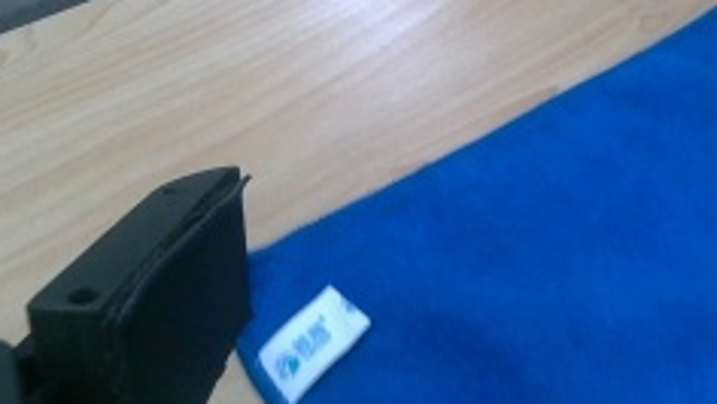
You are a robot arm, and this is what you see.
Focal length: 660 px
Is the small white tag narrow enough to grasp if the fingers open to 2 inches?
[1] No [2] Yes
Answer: 2
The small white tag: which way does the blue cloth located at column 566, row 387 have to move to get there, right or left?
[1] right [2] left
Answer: 2
